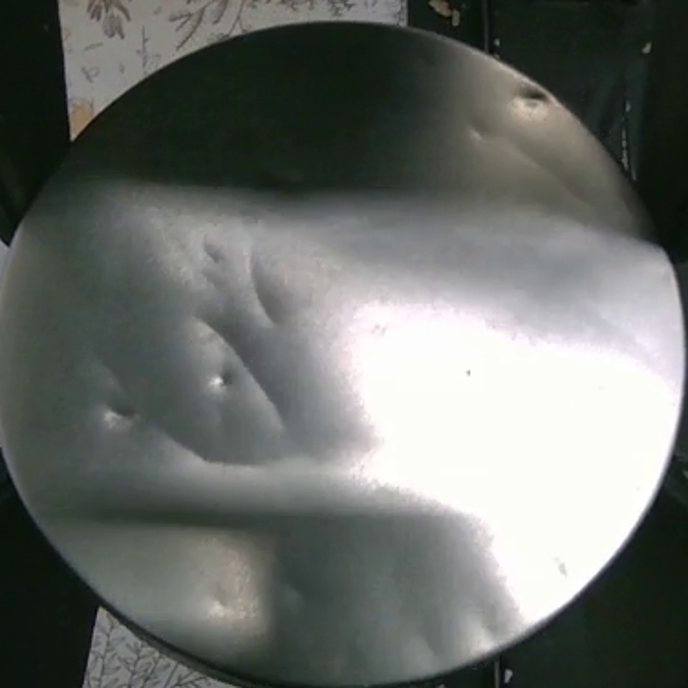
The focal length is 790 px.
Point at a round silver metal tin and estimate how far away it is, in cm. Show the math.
Pixel: (337, 359)
Edges: (83, 579), (590, 135)
Apparent size = √((590 − 83)² + (579 − 135)²) = 674 px
Real size ≈ 7.9 cm
Depth = focal length × real size / apparent size = 790 × 7.9 / 674 = 9.3 cm
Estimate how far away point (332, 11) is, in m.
0.38
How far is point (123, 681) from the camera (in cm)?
29.3
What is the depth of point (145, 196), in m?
0.10
